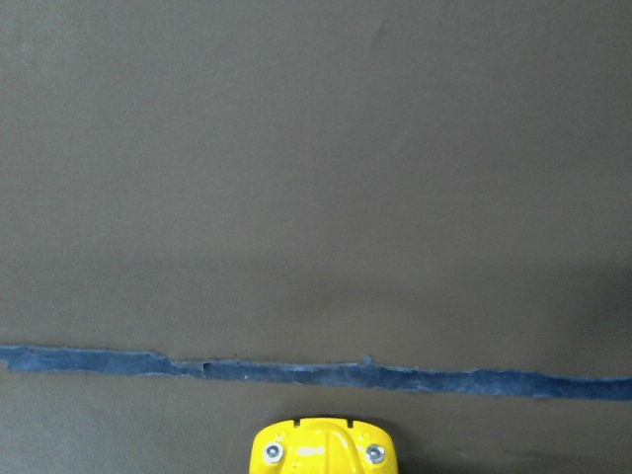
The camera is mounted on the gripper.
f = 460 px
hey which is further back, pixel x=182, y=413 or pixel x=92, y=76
Looks like pixel x=182, y=413.
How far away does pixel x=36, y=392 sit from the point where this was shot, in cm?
It's 15.7 cm away.
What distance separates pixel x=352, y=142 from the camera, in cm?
Approximately 13.7 cm.
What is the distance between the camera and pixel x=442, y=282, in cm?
Roughly 14.7 cm from the viewpoint.
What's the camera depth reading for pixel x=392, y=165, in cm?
Roughly 13.9 cm.
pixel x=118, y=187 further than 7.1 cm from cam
Yes
